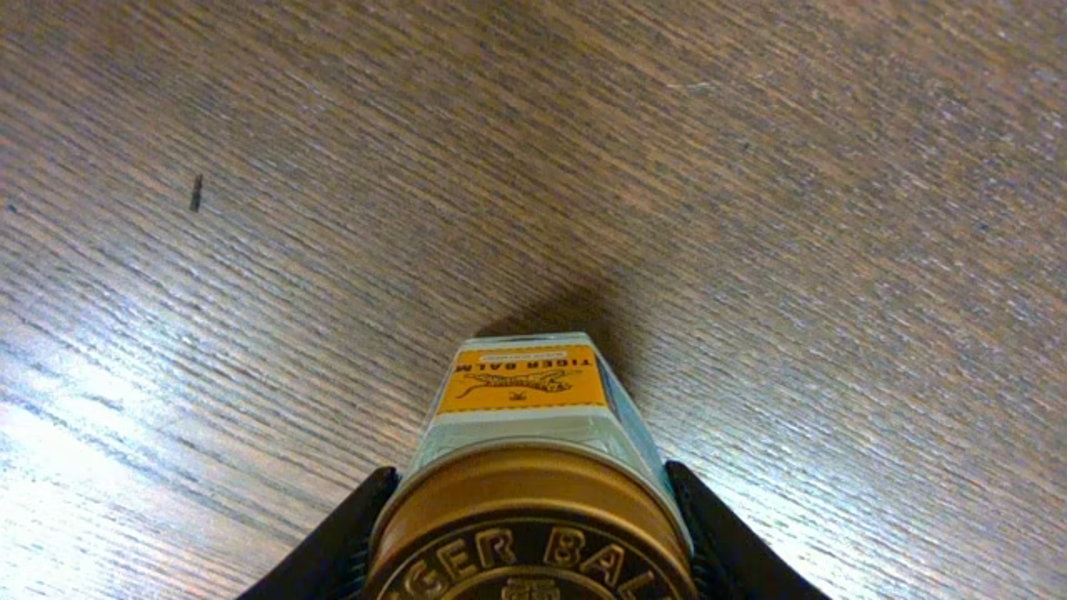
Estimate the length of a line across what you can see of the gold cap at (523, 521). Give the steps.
True size: about 3.6 cm
Edges: (379, 521), (672, 521)
Size in the image = 672 - 379 = 293 px
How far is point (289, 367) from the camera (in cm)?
10.7
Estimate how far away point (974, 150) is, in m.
0.094
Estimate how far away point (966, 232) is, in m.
0.098
